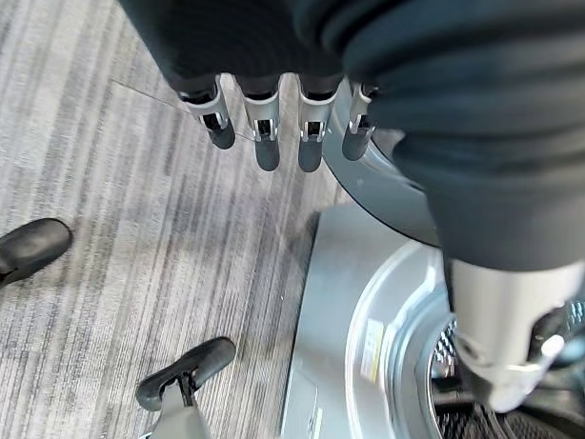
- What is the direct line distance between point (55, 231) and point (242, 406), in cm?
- ~47.9 cm
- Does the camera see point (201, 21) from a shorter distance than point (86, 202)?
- yes
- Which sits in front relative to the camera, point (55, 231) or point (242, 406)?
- point (55, 231)
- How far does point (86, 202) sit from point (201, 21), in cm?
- ~56.3 cm
